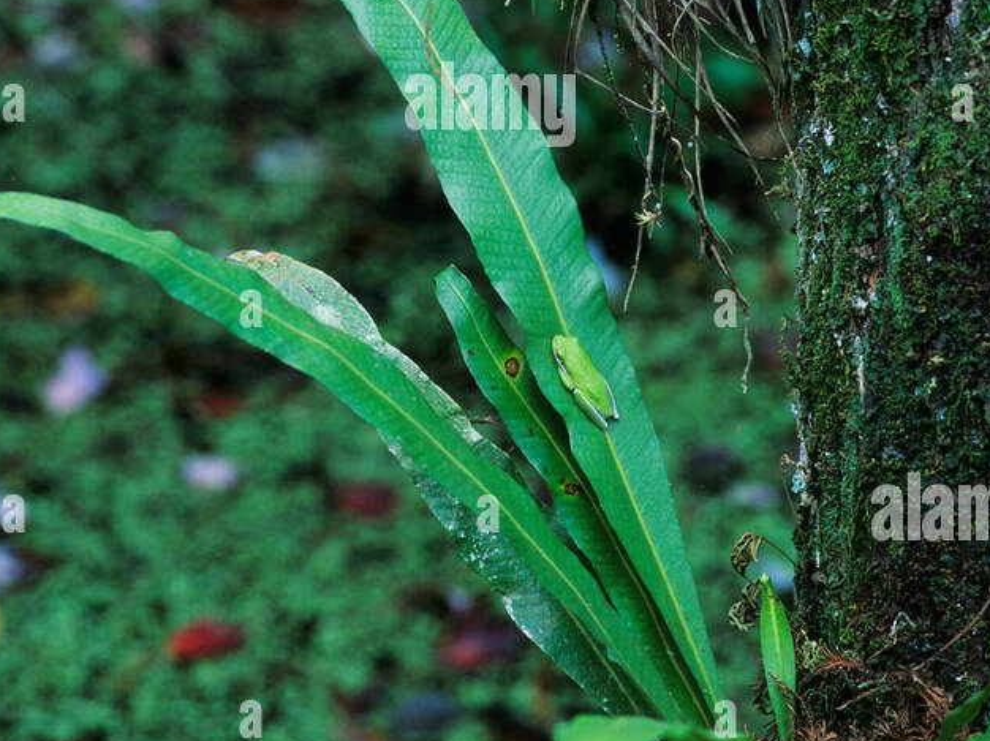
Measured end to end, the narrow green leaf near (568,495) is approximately 199 mm.
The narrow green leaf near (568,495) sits 1082 mm from the camera.
